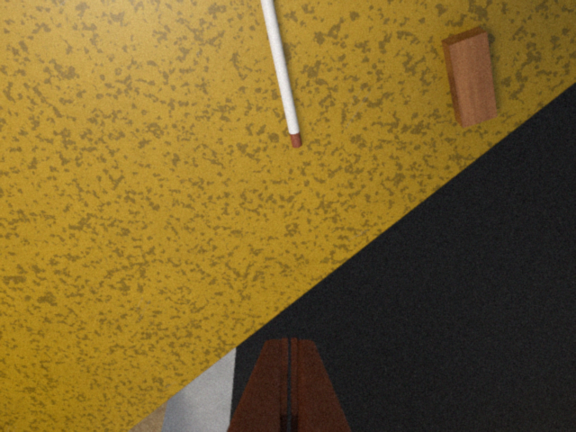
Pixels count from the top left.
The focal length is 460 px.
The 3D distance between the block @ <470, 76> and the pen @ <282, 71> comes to 15.4 centimeters.
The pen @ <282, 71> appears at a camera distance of 38.1 centimeters.
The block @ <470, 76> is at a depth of 37.7 centimeters.
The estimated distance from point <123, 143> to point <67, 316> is 24.4 centimeters.
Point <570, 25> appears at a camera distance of 37.6 centimeters.
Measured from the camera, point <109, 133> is 41.7 centimeters away.
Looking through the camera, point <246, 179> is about 44.7 centimeters away.
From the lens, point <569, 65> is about 39.4 centimeters away.
